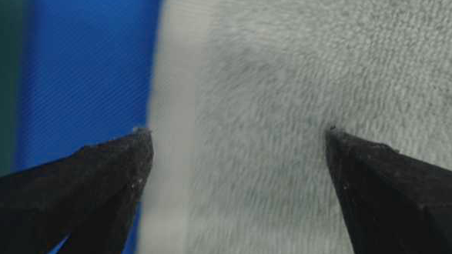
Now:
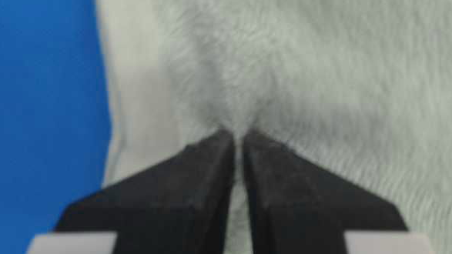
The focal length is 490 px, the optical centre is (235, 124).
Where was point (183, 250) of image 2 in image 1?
on the gripper
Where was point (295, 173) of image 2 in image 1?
on the gripper
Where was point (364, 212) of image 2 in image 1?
on the gripper
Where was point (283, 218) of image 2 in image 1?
on the gripper
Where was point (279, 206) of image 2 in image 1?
on the gripper
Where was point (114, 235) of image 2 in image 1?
on the gripper
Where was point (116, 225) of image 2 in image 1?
on the gripper
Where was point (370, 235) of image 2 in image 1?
moved
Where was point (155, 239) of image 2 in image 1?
on the gripper
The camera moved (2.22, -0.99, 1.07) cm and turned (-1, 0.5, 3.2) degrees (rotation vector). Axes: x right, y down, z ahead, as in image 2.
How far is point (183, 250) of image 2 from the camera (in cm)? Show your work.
In image 1: it moves with the camera, so can't triangulate
Depth by eye ~ 7.0 cm
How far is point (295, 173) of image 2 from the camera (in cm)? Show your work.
In image 1: it moves with the camera, so can't triangulate
Depth by eye ~ 10.2 cm
